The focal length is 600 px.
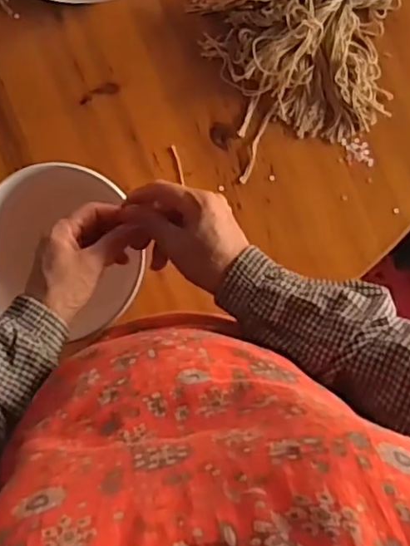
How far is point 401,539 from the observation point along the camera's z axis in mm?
254

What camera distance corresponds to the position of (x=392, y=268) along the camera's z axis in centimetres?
99.6

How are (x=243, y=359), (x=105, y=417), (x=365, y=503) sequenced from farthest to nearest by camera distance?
1. (x=243, y=359)
2. (x=105, y=417)
3. (x=365, y=503)

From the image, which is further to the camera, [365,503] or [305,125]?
[305,125]

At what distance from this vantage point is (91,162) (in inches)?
26.80

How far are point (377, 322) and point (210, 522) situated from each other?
21.9 centimetres

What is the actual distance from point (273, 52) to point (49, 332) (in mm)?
411

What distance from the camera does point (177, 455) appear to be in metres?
0.31

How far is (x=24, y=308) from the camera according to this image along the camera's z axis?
1.522ft

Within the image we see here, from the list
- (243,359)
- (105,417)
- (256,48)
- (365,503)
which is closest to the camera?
(365,503)

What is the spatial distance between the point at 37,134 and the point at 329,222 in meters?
0.36

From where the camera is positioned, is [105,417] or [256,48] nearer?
[105,417]

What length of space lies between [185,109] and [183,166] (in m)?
0.07

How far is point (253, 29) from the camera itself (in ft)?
2.18

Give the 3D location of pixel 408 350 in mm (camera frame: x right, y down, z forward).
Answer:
(135, 48, 428)

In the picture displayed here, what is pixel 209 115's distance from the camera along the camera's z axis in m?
0.69

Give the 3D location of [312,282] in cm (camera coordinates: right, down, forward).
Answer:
(8.1, 0.5, 47.1)

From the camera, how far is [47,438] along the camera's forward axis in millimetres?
375

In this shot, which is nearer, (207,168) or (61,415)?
(61,415)

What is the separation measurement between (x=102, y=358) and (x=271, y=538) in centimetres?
20.0

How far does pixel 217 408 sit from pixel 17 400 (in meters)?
0.16

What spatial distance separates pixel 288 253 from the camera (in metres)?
0.71

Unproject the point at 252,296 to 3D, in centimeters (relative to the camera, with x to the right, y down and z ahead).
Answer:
(3.5, 1.5, 46.4)
